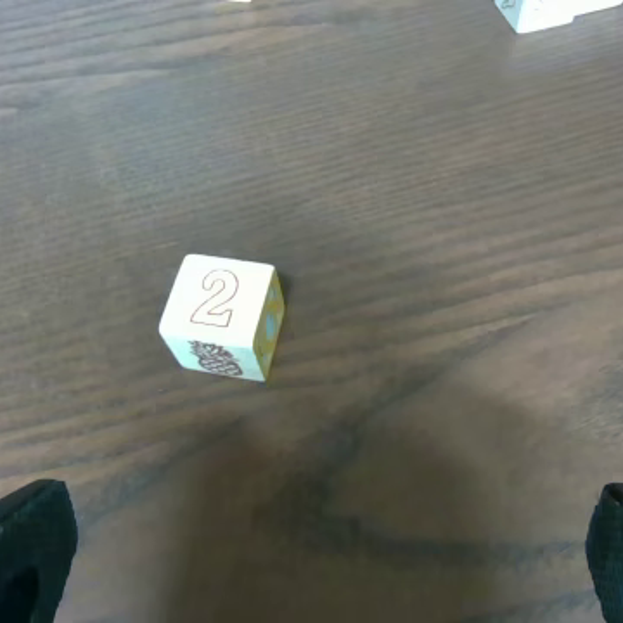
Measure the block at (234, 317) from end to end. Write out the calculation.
True size ≈ 3.9 cm
Edges: (167, 305), (281, 326)
Size in the image = √((281 − 167)² + (326 − 305)²) = 116 px
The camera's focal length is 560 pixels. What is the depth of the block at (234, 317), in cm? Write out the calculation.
Distance = focal length × true size / size in the image = 560 × 3.9 / 116 = 18.8 cm
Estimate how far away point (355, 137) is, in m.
0.244
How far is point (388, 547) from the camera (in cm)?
16.7
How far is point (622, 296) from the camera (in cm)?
20.1
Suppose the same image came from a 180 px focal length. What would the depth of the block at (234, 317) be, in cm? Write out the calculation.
Distance = focal length × true size / size in the image = 180 × 3.9 / 116 = 6.1 cm
